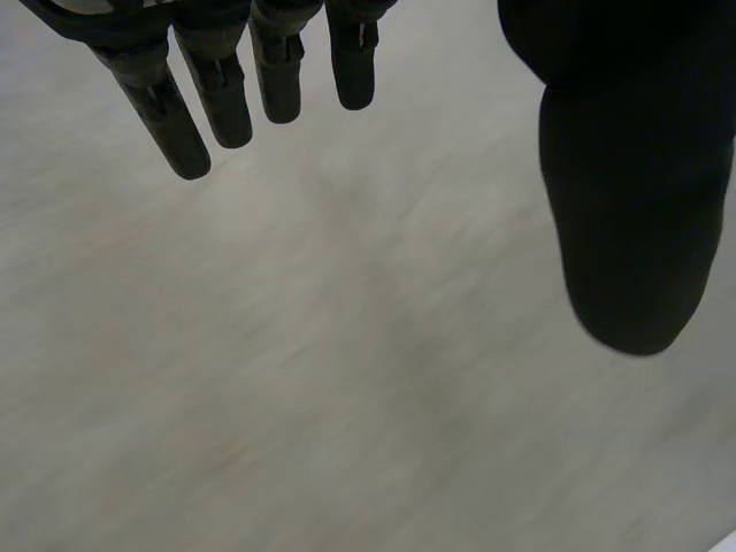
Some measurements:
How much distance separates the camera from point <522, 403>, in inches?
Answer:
26.2 in
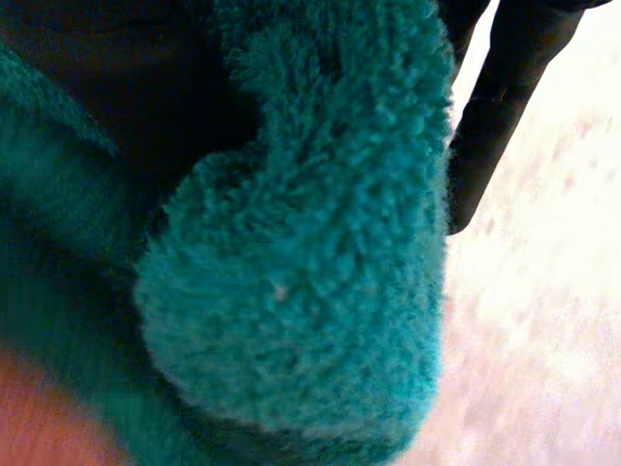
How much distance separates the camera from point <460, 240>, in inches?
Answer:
19.9 in
